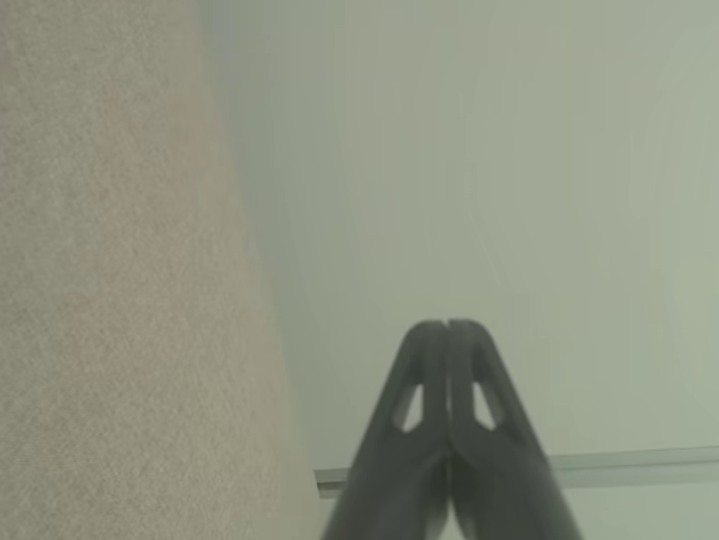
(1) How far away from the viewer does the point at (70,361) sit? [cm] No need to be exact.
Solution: 24 cm
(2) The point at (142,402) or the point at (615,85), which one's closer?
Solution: The point at (142,402)
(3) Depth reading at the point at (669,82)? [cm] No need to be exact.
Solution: 68 cm
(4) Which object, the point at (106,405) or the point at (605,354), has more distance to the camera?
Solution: The point at (605,354)
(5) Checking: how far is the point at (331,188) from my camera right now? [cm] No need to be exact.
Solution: 78 cm
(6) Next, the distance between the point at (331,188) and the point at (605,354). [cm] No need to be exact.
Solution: 40 cm
